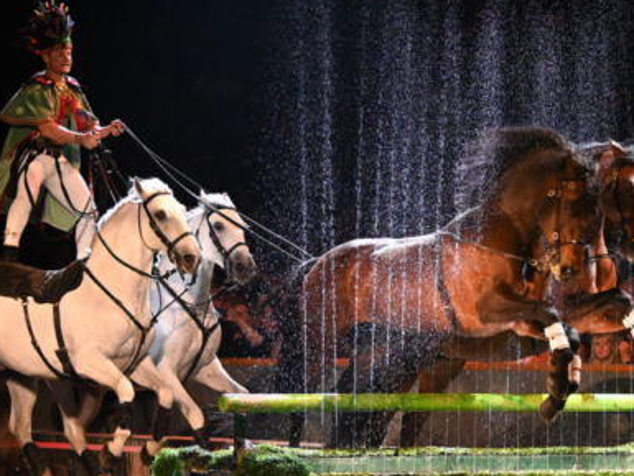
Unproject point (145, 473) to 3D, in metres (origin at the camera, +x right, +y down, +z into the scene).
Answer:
(-1.22, 1.68, 17.01)

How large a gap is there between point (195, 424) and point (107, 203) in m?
2.90

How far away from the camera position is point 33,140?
15.4 m

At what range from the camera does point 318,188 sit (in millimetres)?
23094

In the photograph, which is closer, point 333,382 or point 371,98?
point 333,382

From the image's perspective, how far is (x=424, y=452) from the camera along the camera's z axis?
12362 mm

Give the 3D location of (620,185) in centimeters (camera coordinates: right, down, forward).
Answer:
(157, -27, 1225)

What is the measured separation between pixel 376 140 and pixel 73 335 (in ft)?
29.7

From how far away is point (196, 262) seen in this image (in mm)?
13399

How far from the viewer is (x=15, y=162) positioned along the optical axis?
15.4 m

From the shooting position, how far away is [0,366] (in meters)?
15.7

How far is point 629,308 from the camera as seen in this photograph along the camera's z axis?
40.0 ft

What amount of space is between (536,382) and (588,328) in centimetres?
308

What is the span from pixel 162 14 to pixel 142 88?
1.02 m

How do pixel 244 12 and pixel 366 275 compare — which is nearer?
pixel 366 275

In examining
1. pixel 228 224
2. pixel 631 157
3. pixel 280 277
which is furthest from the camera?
pixel 280 277

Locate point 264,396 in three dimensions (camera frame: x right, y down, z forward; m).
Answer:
(-0.26, 0.78, 11.74)

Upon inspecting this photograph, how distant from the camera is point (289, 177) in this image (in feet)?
78.4

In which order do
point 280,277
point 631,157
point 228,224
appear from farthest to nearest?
point 280,277 > point 228,224 > point 631,157

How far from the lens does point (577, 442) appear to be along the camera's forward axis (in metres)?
15.1

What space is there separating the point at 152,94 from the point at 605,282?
1314 cm

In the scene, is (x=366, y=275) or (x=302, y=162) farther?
(x=302, y=162)

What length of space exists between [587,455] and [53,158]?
4.48m
